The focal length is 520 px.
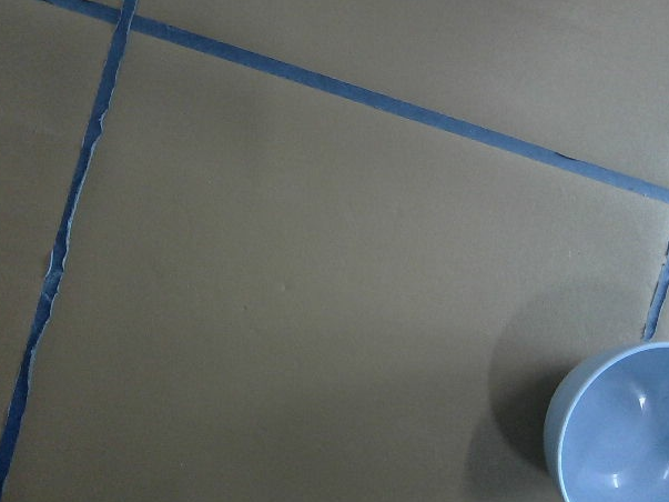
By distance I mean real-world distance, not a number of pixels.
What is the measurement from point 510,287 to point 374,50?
18.5 centimetres

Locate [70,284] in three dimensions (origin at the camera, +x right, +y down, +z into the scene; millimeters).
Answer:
(-166, 21, 325)

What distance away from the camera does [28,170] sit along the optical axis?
320 mm

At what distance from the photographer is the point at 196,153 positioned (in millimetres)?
331

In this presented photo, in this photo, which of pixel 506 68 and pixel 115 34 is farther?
pixel 506 68

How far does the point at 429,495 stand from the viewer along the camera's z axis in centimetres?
35.5

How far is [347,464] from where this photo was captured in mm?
348

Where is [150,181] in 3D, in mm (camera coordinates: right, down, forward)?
(-117, -44, 328)

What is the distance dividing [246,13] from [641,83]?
0.910 feet

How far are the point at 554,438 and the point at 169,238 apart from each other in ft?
0.89

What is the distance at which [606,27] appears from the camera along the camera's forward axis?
1.174 ft

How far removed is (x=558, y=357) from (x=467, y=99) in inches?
7.49

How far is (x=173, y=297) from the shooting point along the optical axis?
0.33 metres

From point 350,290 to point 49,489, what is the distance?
22.9cm

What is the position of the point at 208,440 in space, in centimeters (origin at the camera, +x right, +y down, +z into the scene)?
(-8.2, 12.3, 33.8)

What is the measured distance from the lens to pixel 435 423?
1.160 ft

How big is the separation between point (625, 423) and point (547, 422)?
68 mm

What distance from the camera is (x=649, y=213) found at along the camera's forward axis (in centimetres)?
36.6

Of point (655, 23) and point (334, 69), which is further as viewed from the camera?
point (655, 23)

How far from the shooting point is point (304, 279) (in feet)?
1.12

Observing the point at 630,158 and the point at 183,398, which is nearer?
the point at 183,398
